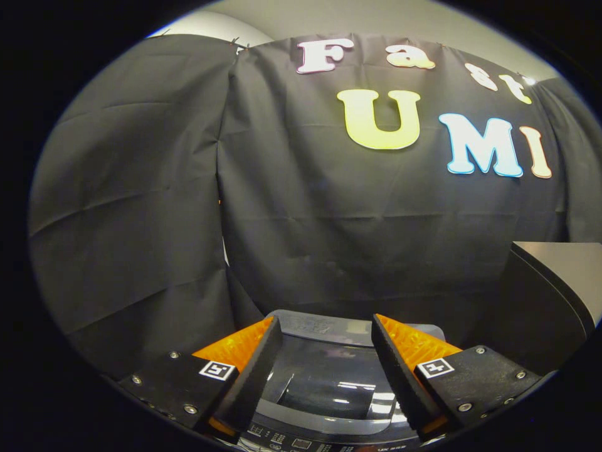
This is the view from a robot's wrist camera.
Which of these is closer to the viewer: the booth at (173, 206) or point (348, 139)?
The booth at (173, 206).
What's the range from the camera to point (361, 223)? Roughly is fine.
72 cm.
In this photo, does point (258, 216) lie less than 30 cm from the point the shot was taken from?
No.
